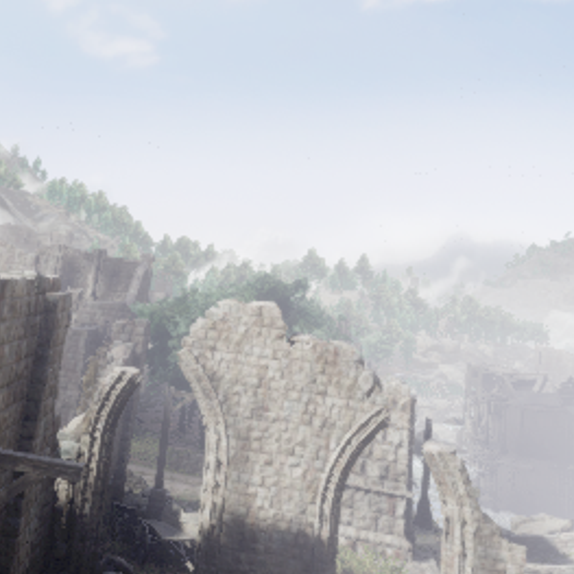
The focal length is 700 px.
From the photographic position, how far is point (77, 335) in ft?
133

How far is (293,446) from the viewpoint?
19.3 meters

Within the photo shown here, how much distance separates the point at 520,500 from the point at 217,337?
179 feet

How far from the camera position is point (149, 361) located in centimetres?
5057

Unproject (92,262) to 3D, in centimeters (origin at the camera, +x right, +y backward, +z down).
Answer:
(-1986, -6941, -241)

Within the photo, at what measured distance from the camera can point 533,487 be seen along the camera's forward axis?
247 feet

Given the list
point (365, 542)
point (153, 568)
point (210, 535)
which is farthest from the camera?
point (365, 542)

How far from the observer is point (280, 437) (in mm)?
19286

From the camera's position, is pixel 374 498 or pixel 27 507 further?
pixel 374 498

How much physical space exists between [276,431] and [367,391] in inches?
99.7

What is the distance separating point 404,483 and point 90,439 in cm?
1469

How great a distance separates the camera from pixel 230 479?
19.2 metres

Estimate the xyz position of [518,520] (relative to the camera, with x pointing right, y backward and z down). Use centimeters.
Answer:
(1189, -4480, 1197)

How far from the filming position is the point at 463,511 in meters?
19.4

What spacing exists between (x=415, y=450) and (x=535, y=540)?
129ft

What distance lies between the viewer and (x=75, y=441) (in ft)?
62.4

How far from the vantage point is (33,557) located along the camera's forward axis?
17222mm

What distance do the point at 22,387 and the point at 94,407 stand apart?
16.7 ft

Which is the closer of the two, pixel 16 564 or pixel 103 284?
pixel 16 564

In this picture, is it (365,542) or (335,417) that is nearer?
(335,417)

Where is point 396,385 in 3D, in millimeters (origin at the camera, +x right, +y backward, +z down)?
(4065, -31289, 3641)

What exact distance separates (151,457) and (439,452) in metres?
22.6

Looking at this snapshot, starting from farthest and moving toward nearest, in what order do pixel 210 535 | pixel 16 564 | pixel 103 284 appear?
pixel 103 284, pixel 210 535, pixel 16 564
